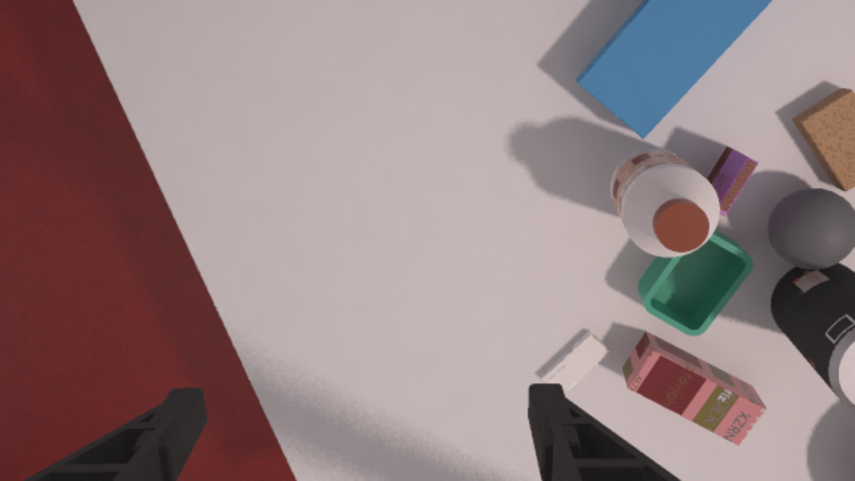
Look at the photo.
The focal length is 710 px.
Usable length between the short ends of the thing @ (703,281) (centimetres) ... 6.3
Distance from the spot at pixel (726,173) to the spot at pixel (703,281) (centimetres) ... 9.3
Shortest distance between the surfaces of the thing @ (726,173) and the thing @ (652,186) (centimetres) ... 0.5
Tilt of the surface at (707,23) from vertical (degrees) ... 90
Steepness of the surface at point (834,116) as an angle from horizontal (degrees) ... 0
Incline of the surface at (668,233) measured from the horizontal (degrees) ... 0
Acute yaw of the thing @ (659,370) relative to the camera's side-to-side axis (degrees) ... 26
